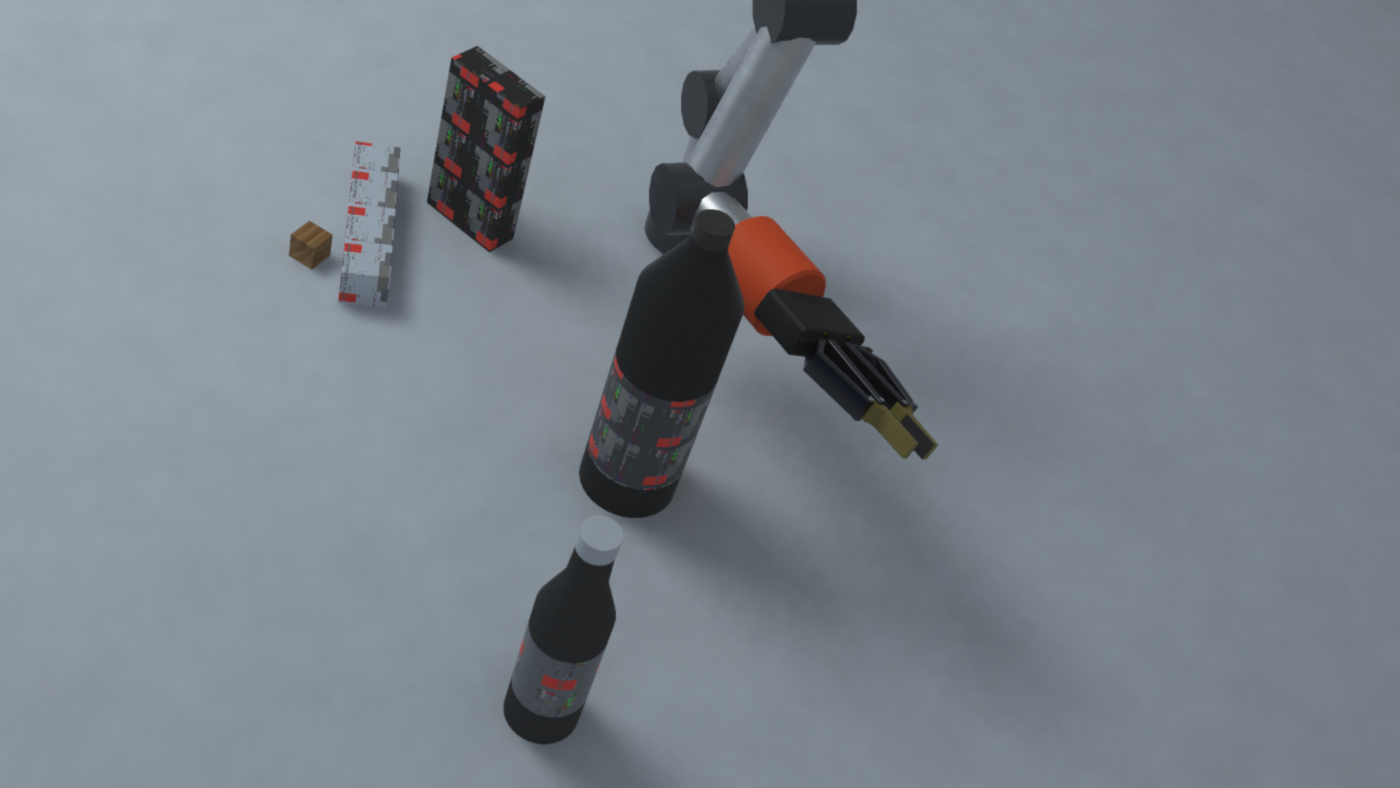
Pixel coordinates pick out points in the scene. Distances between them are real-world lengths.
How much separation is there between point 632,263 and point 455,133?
8.79 inches

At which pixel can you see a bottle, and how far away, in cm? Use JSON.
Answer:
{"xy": [565, 639], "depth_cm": 113.6}

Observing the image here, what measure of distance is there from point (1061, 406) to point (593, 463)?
0.532 meters

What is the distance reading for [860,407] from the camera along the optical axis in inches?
50.04

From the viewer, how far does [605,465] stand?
54.03 inches

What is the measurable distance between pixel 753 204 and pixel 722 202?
341 millimetres

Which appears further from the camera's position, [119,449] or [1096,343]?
[1096,343]

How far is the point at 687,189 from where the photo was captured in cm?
140.2

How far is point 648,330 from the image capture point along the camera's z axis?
4.117 feet

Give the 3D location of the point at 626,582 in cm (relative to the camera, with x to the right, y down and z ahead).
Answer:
(-6.2, 15.9, 135.9)

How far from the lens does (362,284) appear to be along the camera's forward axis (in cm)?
147.6

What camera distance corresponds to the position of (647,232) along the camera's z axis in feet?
5.421

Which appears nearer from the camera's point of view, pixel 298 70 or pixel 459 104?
pixel 459 104

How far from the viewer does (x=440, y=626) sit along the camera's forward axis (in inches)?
50.56

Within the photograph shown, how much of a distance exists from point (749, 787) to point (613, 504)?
0.278m

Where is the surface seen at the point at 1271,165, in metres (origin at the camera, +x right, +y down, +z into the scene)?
(0.730, -0.292, 2.056)

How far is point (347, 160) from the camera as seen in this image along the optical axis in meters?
1.625
